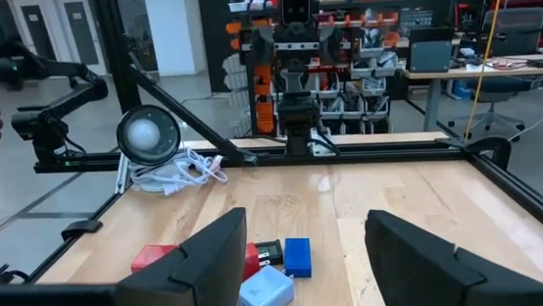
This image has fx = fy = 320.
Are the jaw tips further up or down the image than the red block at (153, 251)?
Up.
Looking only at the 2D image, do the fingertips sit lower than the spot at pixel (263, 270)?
No.
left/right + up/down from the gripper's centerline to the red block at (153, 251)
17.6 cm to the left, then 20.8 cm down.
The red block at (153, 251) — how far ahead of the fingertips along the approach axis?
26.5 cm.
